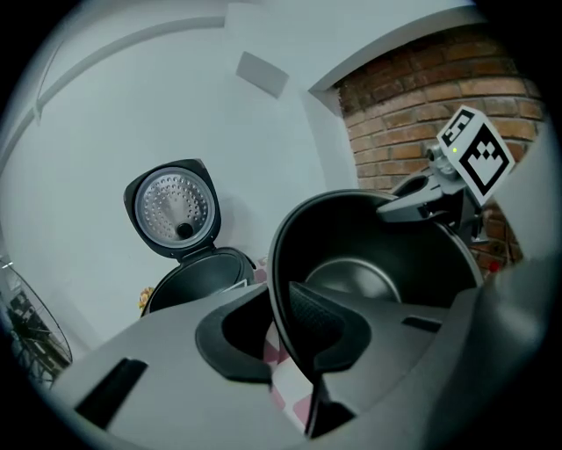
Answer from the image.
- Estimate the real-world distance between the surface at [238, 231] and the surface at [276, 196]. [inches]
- 9.0 inches.
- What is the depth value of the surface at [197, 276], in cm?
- 34.0 centimeters.
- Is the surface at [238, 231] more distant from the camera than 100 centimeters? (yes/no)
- No.
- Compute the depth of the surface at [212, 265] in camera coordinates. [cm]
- 35.5 centimeters.
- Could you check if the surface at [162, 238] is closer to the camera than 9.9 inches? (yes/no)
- No.
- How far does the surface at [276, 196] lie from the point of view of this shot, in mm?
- 593 millimeters.
